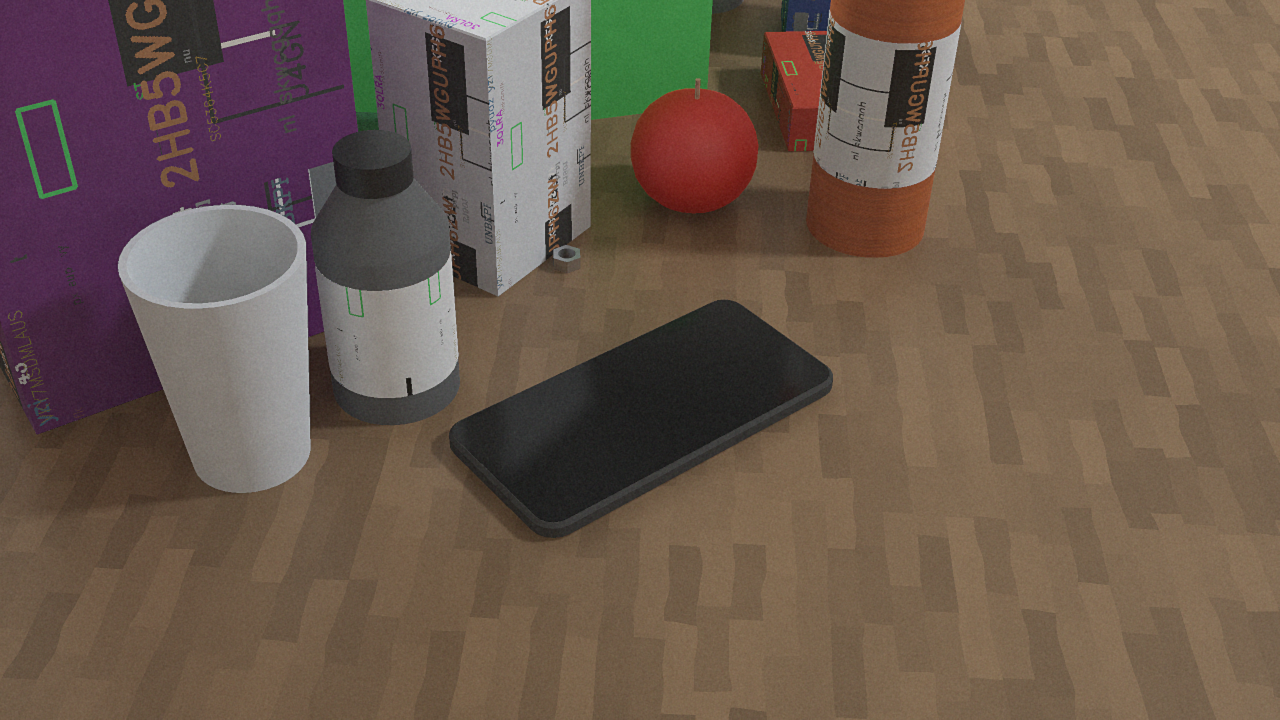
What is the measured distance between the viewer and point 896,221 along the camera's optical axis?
2.282 ft

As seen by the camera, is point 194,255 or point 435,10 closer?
point 194,255

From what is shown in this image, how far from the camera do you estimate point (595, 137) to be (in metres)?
0.79

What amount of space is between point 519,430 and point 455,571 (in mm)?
74

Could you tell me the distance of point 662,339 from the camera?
638mm

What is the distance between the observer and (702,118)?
2.286ft

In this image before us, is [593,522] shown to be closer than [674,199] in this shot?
Yes

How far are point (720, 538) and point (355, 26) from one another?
0.35 meters

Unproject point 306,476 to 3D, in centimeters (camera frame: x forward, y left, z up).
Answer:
(57.6, 13.4, -4.7)

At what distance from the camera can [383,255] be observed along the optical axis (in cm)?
55.1

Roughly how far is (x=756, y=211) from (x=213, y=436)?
1.024 ft

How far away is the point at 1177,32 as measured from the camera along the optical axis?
0.91 metres

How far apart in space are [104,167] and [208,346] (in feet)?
0.30

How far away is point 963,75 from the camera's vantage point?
0.86 m

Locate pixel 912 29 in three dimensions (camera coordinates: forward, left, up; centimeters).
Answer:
(63.1, -12.0, 14.6)

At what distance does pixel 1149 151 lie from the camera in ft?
2.61

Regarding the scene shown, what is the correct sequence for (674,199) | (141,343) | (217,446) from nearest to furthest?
(217,446)
(141,343)
(674,199)

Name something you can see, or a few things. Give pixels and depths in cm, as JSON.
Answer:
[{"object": "bottle", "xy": [385, 285], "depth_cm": 55.7}, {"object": "nut", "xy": [566, 259], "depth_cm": 68.8}]
